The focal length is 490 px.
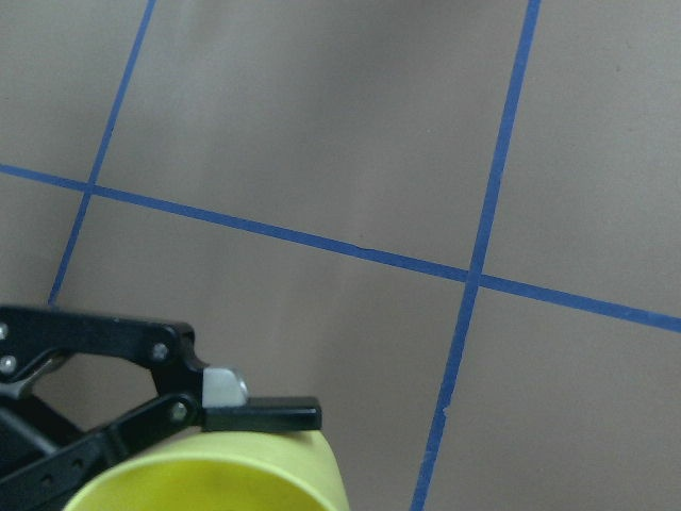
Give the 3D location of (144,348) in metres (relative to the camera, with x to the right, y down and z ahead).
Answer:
(-0.068, 0.033, 0.170)

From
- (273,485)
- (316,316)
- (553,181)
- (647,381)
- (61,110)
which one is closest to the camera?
(273,485)

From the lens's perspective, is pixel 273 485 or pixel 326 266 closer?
pixel 273 485

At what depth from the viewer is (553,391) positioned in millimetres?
345

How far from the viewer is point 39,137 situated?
0.53 meters

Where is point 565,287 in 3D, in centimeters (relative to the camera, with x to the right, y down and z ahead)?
(16.2, 2.5, 35.4)

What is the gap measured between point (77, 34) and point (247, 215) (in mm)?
312

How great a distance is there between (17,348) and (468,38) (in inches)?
15.21

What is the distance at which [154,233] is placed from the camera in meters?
0.47

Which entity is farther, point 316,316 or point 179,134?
point 179,134

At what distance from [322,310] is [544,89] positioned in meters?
0.25

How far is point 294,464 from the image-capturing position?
141mm

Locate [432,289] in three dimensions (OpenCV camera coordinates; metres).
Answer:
(0.071, 0.027, 0.381)

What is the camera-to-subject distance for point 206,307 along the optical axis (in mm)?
435

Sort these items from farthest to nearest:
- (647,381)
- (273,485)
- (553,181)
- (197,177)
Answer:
(197,177) → (553,181) → (647,381) → (273,485)

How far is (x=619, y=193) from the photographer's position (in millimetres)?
354

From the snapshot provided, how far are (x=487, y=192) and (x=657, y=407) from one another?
187 millimetres

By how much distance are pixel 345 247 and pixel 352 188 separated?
5.1cm

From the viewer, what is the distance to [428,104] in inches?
16.09

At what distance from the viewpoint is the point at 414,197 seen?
1.306 feet

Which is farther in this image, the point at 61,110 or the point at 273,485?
the point at 61,110

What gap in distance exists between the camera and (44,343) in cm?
17.1
